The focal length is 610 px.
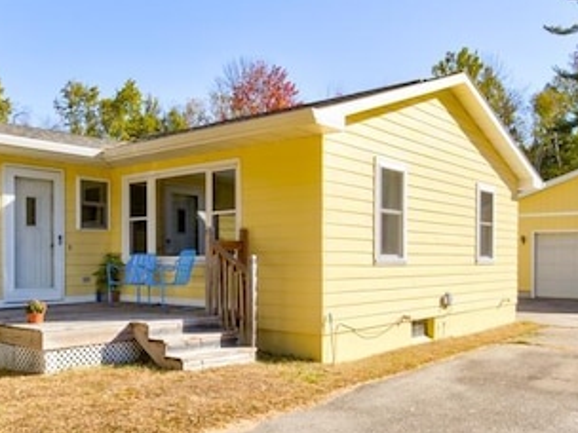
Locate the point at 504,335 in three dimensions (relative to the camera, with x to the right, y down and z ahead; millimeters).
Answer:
(3585, 2018, 10365)

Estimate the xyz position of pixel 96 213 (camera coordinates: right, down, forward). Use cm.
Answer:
(-314, -3, 979)

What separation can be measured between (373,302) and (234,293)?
1947 millimetres

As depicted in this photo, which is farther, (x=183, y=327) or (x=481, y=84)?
(x=481, y=84)

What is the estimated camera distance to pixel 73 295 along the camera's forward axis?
9.30 metres

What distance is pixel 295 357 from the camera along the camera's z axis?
743cm

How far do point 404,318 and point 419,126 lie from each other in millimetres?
2836

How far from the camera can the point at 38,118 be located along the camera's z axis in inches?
1173

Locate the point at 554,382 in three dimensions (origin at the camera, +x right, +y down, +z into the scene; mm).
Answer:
(2805, 1787, 6574)

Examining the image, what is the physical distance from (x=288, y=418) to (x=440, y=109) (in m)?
6.38

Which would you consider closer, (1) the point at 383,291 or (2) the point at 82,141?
(1) the point at 383,291

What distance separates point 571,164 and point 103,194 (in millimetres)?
28531

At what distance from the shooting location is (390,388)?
6167 millimetres

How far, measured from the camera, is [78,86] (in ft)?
95.9

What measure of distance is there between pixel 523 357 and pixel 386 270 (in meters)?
2.08

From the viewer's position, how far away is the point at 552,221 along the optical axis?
1890 cm

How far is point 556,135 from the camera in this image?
3196 cm

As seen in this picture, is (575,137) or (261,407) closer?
(261,407)

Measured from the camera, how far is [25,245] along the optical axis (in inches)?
351

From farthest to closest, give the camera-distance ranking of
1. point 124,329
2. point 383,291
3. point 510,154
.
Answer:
point 510,154, point 383,291, point 124,329

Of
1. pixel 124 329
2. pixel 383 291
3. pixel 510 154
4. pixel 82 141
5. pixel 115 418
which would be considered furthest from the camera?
pixel 510 154

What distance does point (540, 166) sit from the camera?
3374 cm

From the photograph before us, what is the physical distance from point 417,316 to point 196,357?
3.93m
